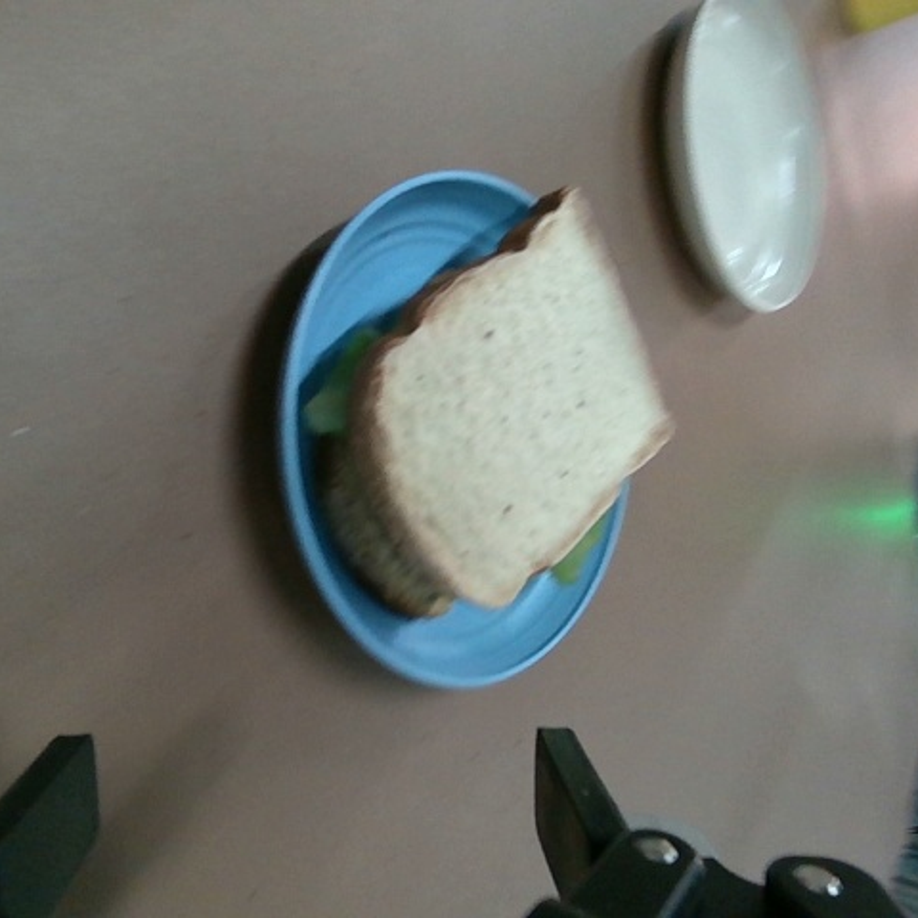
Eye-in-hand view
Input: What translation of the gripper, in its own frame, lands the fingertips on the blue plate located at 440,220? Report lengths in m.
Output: right 0.04m, up 0.15m, forward 0.15m
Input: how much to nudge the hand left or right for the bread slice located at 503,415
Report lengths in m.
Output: right 0.06m
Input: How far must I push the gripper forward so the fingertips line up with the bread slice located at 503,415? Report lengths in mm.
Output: 102mm
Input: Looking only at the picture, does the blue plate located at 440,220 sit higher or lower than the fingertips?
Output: higher
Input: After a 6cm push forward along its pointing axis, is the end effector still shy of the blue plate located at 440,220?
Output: yes
